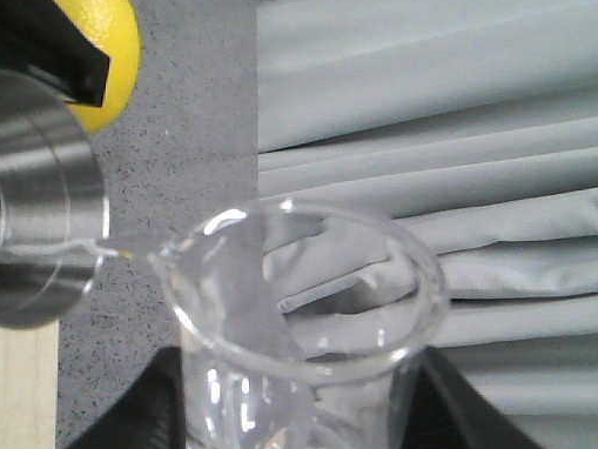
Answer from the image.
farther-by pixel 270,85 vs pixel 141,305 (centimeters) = 26
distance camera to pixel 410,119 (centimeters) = 63
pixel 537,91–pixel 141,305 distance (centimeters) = 45
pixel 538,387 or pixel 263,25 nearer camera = pixel 538,387
